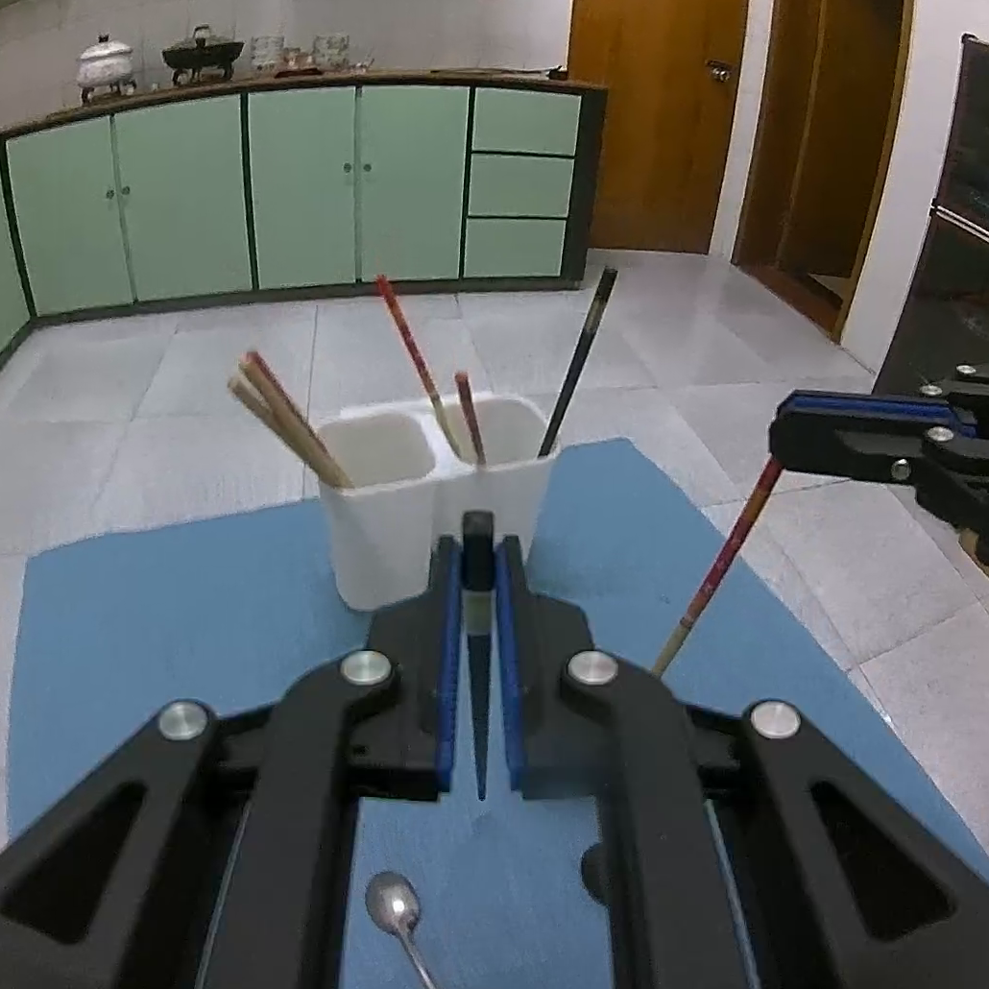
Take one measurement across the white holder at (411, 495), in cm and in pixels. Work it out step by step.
True size ≈ 13.8 cm
Edges: (325, 516), (549, 476)
Size in pixels = √((549 − 325)² + (516 − 476)²) = 228 px
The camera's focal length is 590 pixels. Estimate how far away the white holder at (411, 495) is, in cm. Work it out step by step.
Depth = focal length × true size / size in pixels = 590 × 13.8 / 228 = 35.7 cm
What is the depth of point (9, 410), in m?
1.35
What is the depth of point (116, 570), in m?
0.39
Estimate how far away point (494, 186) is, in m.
1.91
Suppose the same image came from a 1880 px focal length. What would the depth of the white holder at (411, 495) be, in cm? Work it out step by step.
Depth = focal length × true size / size in pixels = 1880 × 13.8 / 228 = 113.8 cm
